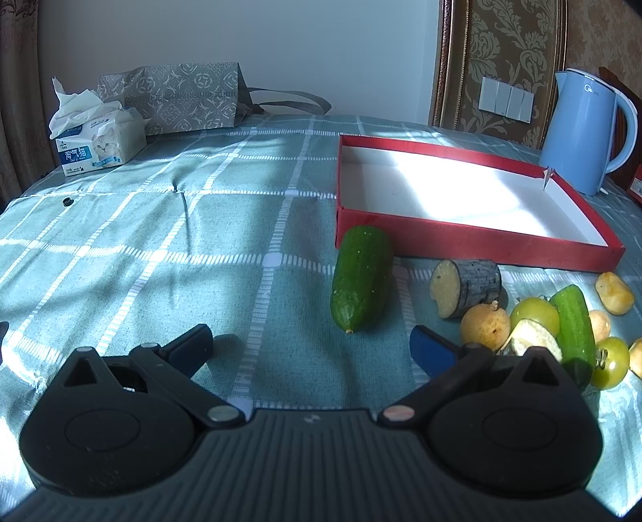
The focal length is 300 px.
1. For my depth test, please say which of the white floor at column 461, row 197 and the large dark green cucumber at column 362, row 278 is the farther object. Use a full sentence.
Of the white floor at column 461, row 197 and the large dark green cucumber at column 362, row 278, the one with the larger depth is the white floor.
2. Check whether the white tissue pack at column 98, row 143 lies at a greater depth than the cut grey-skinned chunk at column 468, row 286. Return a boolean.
true
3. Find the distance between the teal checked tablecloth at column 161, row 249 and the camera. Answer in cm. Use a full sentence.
Measured from the camera, the teal checked tablecloth at column 161, row 249 is 21.2 cm away.
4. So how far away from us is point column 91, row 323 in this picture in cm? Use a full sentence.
Along the camera's viewing axis, point column 91, row 323 is 15.0 cm out.
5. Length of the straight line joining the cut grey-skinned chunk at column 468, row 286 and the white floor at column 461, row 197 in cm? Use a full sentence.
The segment joining the cut grey-skinned chunk at column 468, row 286 and the white floor at column 461, row 197 has a length of 17.5 cm.
